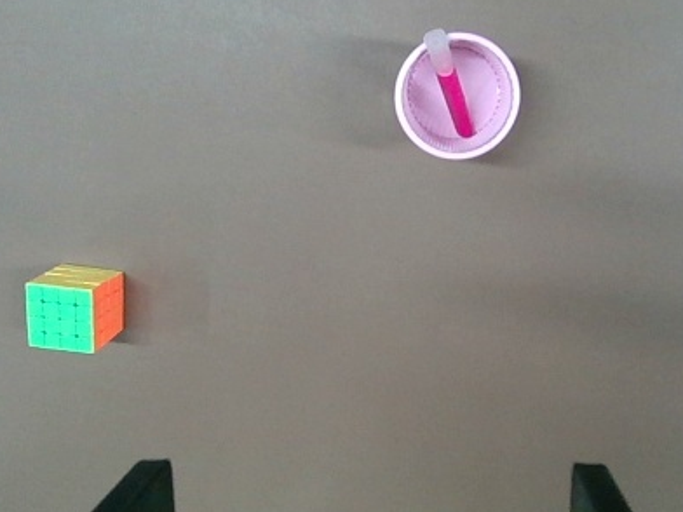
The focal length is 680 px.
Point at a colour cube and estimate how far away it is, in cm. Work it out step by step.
Position in the image: (74, 303)
Edges: (73, 350), (76, 265)
Apparent size = sqrt((76 - 73)**2 + (350 - 265)**2) = 85 px
True size ~ 7.8 cm
Distance from the camera = focal length * true size / apparent size = 680 * 7.8 / 85 = 62.4 cm
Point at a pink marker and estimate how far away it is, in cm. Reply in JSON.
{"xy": [441, 60], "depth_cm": 47.7}
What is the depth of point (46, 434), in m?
0.674
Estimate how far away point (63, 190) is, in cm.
60.9
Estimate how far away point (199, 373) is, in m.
0.650
